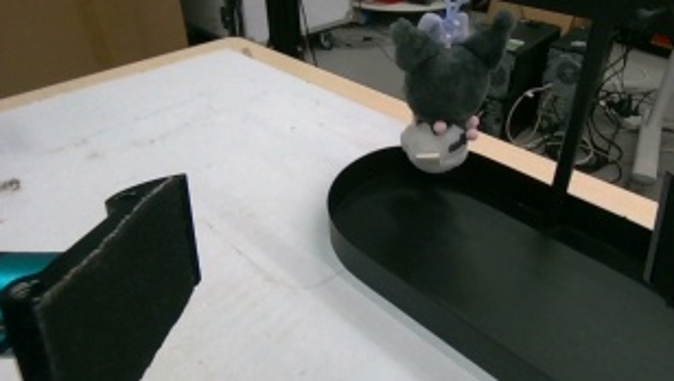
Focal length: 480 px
- Find which of the surface at [57, 294] and the tray at [399, 239] lies farther from the camera.
= tray at [399, 239]
- Would the plush at [443, 93] be more than 30 inches from the camera in this shot? Return a boolean.
= False
- Is it the case that the surface at [526, 97] lies farther from the camera than the surface at [486, 195]? Return a boolean.
= True
- What's the distance from my viewpoint to the surface at [335, 14] (inches)? Number only.
= 101.1
- In this picture, how far from the camera is the surface at [243, 274] (inches)? Number only.
= 13.6
- Range to the surface at [344, 241] (inches)? Number only.
= 12.9
- What's the camera's distance to the surface at [438, 143] (inches)? Number only.
= 14.0
